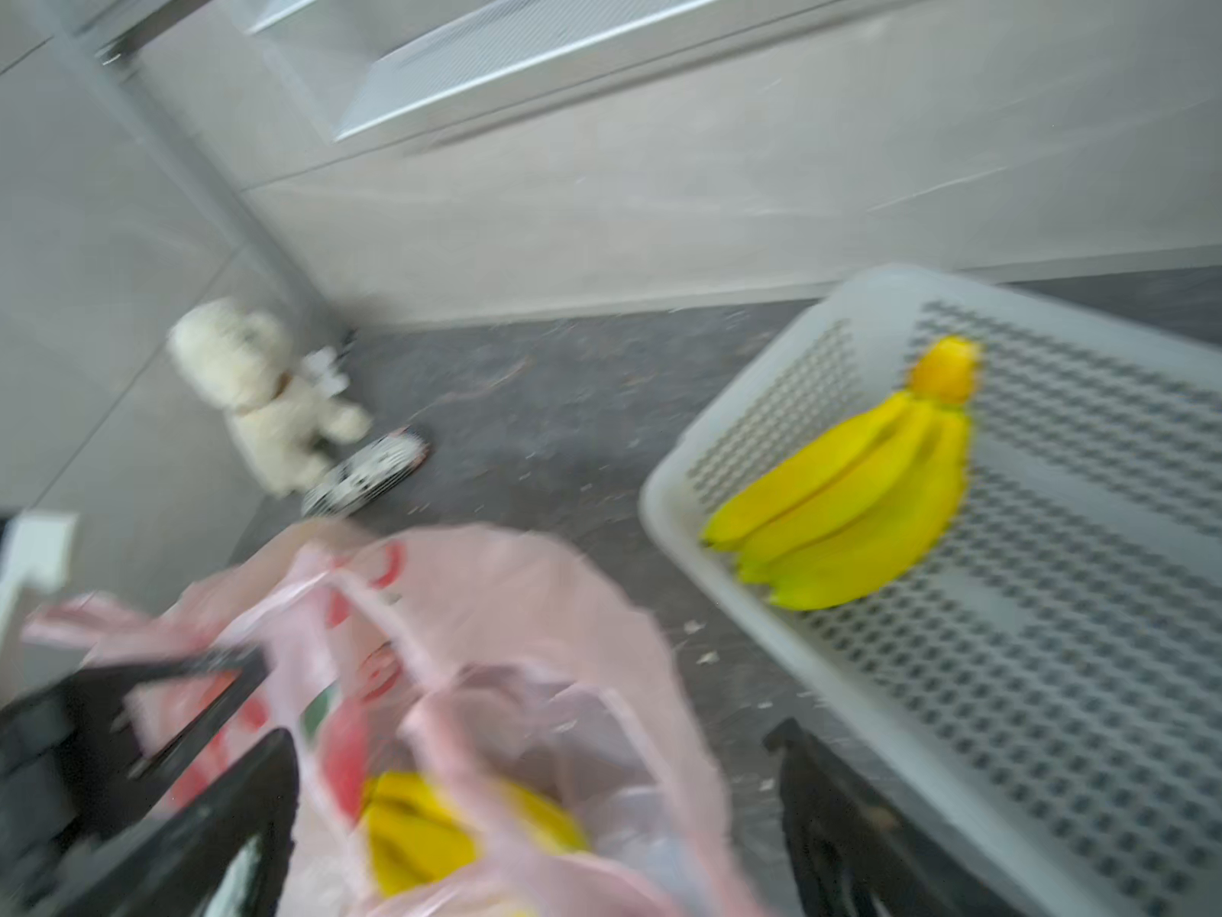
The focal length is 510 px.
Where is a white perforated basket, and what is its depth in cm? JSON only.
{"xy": [1070, 676], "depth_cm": 30.2}
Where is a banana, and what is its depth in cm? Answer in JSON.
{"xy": [845, 565], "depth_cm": 29.2}
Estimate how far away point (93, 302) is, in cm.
59.2
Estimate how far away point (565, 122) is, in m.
0.492
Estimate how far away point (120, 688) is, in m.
0.232
